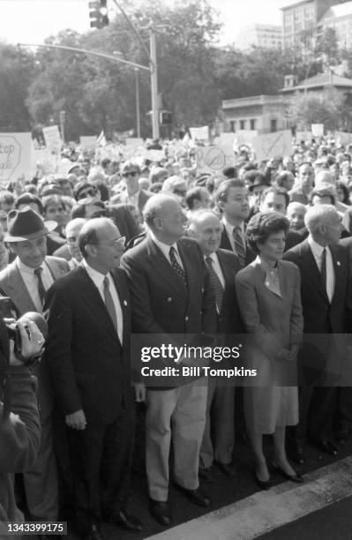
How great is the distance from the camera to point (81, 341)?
3539mm

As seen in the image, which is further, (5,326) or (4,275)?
(4,275)

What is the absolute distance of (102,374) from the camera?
3578mm

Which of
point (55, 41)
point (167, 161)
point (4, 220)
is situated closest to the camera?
point (4, 220)

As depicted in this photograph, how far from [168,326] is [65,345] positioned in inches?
27.5

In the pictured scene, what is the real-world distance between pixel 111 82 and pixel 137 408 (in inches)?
2236

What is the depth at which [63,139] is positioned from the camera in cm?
6112

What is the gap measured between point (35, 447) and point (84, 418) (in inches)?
58.3

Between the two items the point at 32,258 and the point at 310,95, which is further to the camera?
the point at 310,95

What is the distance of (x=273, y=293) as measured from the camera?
4.15 m

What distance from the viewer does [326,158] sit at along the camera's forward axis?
15.3 m

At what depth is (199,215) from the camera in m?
4.39

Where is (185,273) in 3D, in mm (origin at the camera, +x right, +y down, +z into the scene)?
(62, 25, 3961)

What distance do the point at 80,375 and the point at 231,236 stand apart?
2.00m

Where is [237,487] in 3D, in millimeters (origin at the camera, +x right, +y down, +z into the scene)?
(412, 1452, 4156)

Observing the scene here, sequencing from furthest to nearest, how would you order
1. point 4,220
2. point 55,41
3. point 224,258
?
point 55,41 → point 4,220 → point 224,258

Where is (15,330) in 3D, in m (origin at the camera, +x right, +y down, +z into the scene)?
(-0.50, 0.19, 1.94)

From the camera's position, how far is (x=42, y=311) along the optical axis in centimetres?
362

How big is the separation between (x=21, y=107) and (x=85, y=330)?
7087cm

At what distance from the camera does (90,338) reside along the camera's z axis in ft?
11.6

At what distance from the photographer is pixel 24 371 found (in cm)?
206

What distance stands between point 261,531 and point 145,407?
112 centimetres

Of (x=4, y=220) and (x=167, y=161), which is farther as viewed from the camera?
(x=167, y=161)
